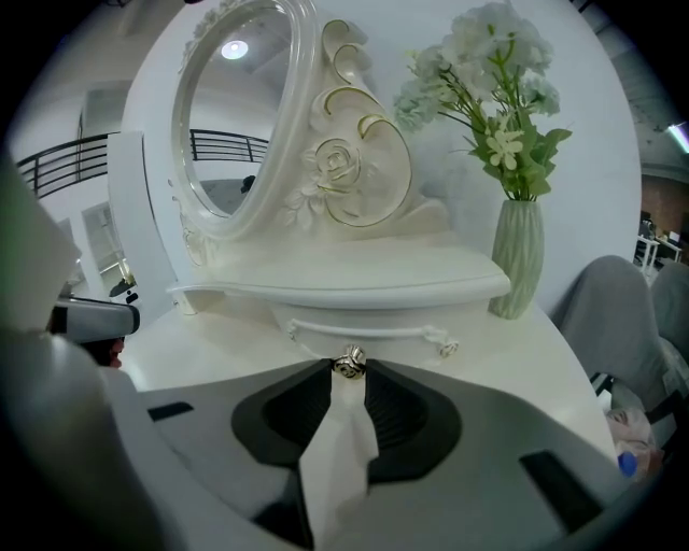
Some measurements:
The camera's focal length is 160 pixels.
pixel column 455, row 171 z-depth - 14 cm
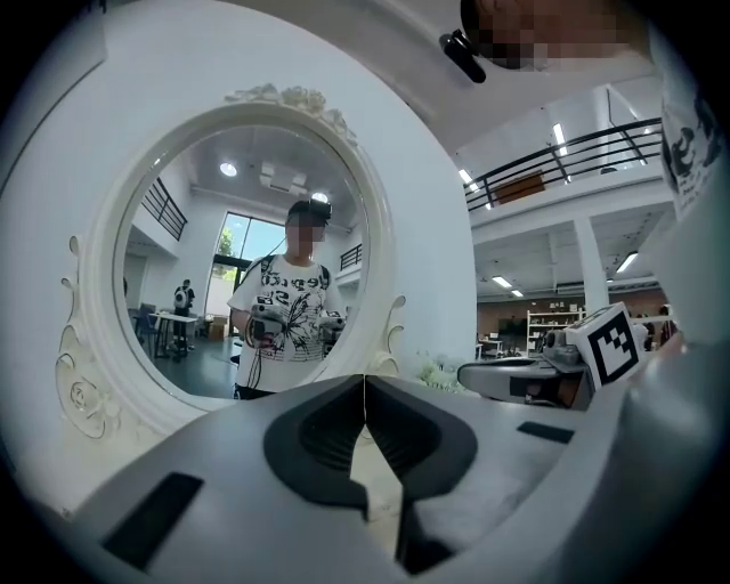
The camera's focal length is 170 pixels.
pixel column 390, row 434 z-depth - 8 cm
